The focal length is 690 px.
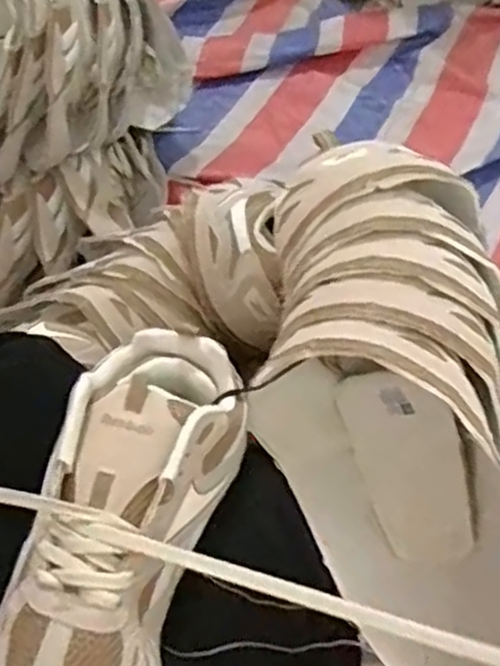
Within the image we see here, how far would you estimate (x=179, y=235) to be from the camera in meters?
0.604

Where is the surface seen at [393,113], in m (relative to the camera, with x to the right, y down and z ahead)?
(0.227, -0.349, 1.067)

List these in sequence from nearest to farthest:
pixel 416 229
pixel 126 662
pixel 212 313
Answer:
1. pixel 126 662
2. pixel 416 229
3. pixel 212 313

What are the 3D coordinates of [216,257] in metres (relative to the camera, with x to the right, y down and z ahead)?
(-0.029, -0.064, 0.566)

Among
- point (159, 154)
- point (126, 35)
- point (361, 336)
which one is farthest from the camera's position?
point (159, 154)

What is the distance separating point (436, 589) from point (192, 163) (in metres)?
0.686

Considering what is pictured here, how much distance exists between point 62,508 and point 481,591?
274 millimetres

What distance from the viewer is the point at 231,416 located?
0.447 m

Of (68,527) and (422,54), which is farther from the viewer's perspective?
(422,54)

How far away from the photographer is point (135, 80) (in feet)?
2.795

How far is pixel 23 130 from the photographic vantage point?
75.6 centimetres

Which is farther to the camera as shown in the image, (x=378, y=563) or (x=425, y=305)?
(x=378, y=563)

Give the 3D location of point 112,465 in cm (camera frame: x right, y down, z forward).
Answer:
(-8.0, 7.5, 40.5)

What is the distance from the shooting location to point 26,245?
80.8 cm

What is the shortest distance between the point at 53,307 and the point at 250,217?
0.668ft

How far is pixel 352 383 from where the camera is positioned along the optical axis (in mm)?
515

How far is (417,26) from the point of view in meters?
1.111

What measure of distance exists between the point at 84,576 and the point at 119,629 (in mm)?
32

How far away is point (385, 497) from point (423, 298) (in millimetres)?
151

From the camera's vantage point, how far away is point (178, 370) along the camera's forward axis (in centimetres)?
46.7

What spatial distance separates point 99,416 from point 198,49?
82.2 cm

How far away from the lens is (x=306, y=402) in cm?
50.6

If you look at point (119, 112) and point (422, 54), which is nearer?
point (119, 112)
